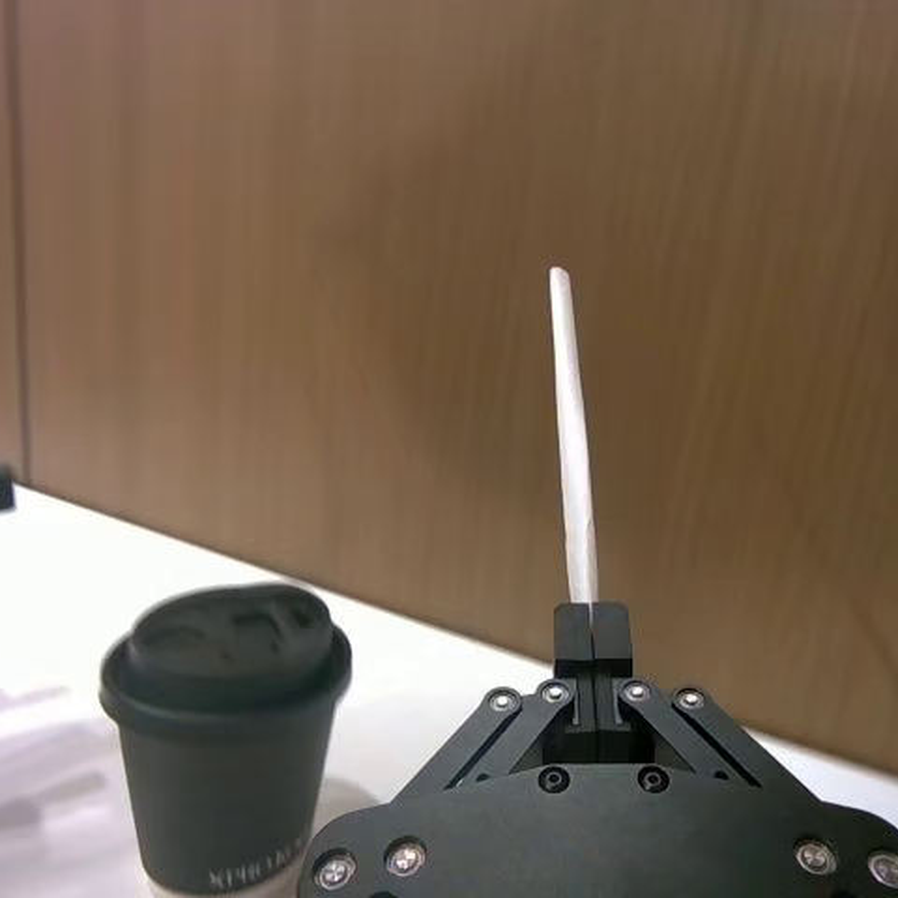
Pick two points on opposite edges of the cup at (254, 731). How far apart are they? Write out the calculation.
Physical span ≈ 7.4 cm
Opposite edges: (124, 765), (336, 710)
Span in the image = √((336 − 124)² + (765 − 710)²) = 219 px
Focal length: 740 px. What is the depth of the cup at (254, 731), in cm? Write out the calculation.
Distance from the camera = focal length × physical span ÷ span in the image = 740 × 7.4 ÷ 219 = 25.0 cm
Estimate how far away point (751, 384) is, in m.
0.406
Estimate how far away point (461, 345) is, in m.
0.466
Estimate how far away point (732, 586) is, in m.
0.435
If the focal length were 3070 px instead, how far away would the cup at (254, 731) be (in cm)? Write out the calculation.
Distance from the camera = focal length × physical span ÷ span in the image = 3070 × 7.4 ÷ 219 = 103.7 cm
